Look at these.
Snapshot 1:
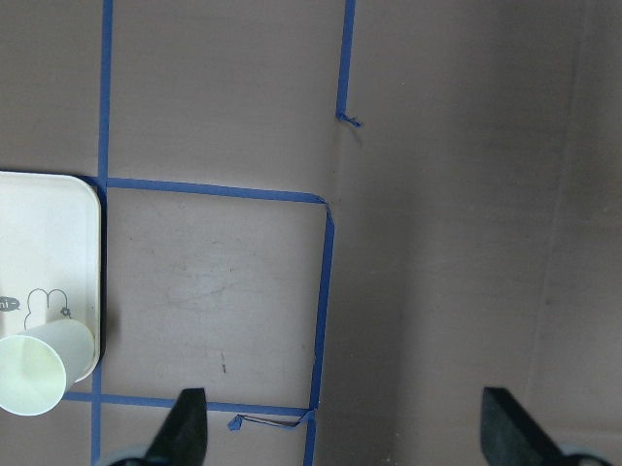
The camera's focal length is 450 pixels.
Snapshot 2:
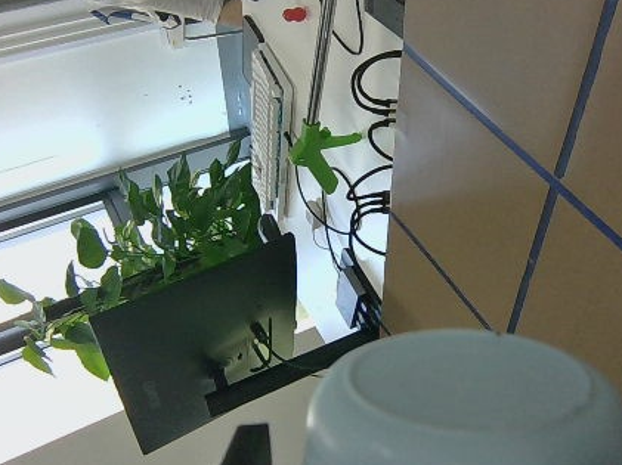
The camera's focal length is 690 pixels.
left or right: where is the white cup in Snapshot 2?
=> right
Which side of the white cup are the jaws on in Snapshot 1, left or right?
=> right
